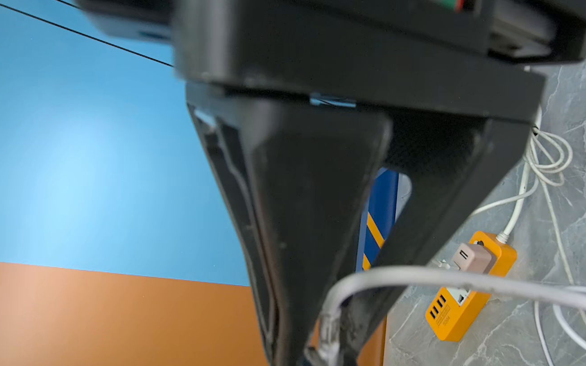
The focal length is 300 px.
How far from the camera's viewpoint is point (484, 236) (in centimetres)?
37.7

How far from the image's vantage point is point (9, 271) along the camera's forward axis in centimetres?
44.0

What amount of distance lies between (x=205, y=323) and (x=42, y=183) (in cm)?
29.7

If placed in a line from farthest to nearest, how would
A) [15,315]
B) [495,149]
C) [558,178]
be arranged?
1. [15,315]
2. [558,178]
3. [495,149]

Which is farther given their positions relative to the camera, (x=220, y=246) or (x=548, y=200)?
(x=220, y=246)

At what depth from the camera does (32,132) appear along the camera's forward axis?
47.5 cm

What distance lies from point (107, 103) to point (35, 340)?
32.2 cm

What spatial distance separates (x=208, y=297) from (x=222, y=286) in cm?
2.7

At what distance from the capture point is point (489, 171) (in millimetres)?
58

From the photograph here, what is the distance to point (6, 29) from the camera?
1.593 ft

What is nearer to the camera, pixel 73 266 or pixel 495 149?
pixel 495 149

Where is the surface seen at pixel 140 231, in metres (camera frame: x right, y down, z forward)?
(-0.230, 0.071, 0.496)

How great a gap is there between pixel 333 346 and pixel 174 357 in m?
0.479

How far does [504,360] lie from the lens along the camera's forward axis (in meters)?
0.345

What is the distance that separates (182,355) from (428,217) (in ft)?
1.703

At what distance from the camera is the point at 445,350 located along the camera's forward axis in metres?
0.431

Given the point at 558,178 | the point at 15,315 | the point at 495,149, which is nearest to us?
the point at 495,149

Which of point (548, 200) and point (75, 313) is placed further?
point (75, 313)

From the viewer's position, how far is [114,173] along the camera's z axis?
1.635ft

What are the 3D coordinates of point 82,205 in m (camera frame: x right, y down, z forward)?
(-0.299, 0.031, 0.478)

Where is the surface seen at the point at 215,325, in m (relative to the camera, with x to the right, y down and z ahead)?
(-0.121, 0.217, 0.502)

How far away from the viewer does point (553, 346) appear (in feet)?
0.980

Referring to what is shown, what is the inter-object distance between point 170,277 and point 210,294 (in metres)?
0.067
